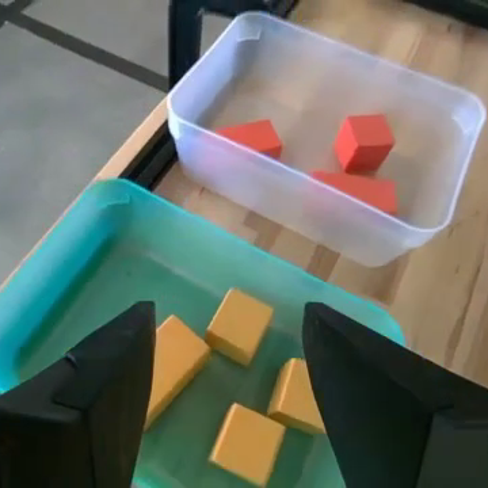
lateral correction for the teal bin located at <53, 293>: left
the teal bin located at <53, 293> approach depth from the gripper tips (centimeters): 13.6
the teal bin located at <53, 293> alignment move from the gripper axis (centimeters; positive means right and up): (-9.5, -5.8)
